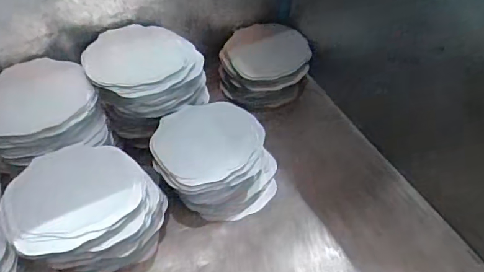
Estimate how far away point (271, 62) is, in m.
0.797
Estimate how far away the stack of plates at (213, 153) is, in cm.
69.0
